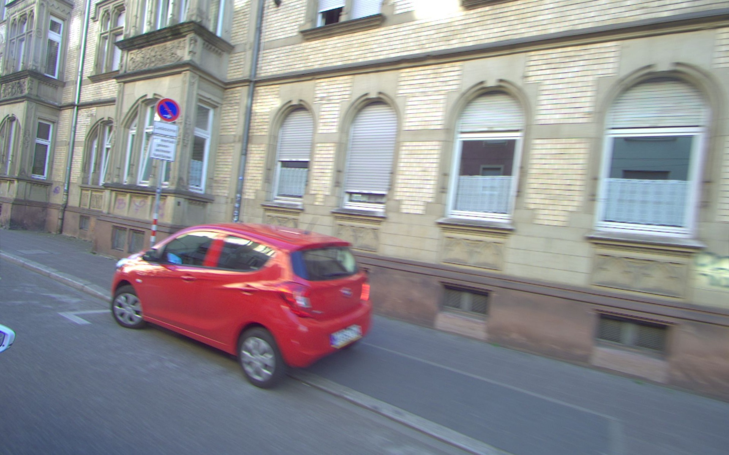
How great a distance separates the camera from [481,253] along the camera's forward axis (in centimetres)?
612

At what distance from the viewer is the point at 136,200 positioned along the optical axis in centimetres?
951

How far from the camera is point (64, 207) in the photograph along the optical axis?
13516 mm

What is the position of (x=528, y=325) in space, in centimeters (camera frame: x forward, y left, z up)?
(556, -241, -125)

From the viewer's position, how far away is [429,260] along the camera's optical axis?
6489 millimetres

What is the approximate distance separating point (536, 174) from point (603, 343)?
98.4 inches

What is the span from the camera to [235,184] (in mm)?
9004

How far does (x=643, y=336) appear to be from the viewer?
5004 millimetres

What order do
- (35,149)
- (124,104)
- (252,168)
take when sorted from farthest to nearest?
1. (35,149)
2. (124,104)
3. (252,168)

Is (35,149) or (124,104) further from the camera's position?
(35,149)

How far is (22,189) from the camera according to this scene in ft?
44.3

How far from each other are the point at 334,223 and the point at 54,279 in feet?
17.7

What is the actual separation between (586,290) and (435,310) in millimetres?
2236

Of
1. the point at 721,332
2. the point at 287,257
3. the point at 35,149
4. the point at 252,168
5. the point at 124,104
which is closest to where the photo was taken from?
the point at 287,257

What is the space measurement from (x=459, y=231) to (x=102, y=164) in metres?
12.9

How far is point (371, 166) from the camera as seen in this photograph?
7434 millimetres

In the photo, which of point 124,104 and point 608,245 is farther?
point 124,104

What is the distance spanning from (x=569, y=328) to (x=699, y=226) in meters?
2.01

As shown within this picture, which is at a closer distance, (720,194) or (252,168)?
(720,194)

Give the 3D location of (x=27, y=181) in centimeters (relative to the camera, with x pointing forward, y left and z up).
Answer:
(1353, 1224, 196)

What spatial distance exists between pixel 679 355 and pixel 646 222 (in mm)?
1730

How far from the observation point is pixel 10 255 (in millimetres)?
8586

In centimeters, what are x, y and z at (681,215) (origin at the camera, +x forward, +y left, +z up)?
(508, -428, 29)
